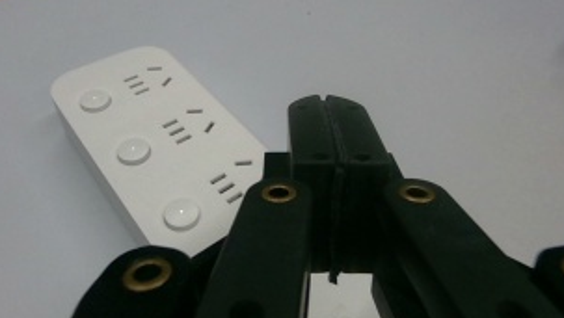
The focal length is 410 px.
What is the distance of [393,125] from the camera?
0.844ft

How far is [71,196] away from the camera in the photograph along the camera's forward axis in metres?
0.21

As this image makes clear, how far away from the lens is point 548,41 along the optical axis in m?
0.33

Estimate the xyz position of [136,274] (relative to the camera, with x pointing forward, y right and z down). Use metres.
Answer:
(0.063, -0.022, 0.018)

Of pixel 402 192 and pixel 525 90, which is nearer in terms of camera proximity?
pixel 402 192

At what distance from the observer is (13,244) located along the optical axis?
19.1cm

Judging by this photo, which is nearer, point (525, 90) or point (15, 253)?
point (15, 253)

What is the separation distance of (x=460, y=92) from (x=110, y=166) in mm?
233

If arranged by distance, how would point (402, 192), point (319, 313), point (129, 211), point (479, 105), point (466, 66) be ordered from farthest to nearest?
point (466, 66), point (479, 105), point (129, 211), point (319, 313), point (402, 192)

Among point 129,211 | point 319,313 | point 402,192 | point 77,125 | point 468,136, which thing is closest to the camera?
point 402,192

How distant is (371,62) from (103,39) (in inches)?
7.85

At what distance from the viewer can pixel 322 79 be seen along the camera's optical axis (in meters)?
0.28

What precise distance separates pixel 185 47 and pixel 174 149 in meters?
0.14

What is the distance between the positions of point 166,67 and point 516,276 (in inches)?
8.29

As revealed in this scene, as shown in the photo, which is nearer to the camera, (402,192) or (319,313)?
(402,192)

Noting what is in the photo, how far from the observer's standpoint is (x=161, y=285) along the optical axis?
0.06 metres

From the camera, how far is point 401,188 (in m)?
0.08

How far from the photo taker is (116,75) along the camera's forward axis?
223mm

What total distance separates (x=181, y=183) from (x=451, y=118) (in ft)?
0.60

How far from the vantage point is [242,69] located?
28.6 centimetres

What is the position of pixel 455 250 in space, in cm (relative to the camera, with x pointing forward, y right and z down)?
(6.2, 2.7, 1.4)

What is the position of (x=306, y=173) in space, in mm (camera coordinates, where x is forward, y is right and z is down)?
(84, 5, 3)

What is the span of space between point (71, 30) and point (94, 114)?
140mm
